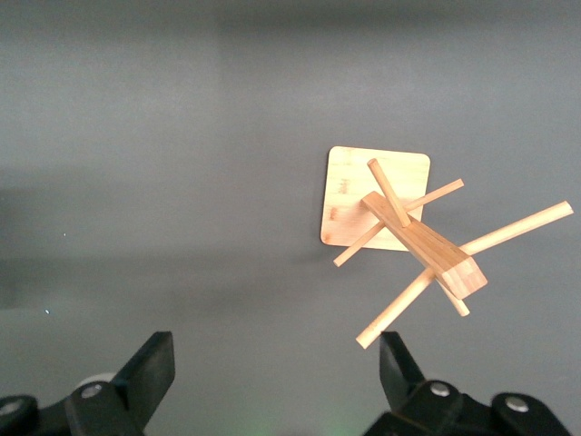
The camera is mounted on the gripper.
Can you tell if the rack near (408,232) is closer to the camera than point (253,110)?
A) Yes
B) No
A
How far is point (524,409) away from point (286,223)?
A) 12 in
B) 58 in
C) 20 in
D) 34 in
C
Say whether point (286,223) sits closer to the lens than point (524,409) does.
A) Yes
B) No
B
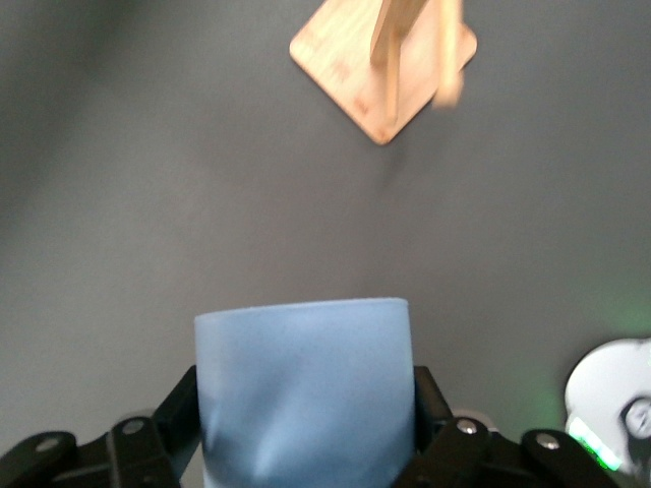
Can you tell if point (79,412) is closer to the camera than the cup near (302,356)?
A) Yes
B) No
B
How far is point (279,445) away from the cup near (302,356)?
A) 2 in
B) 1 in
B
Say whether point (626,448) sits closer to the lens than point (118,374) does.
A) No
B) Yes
B
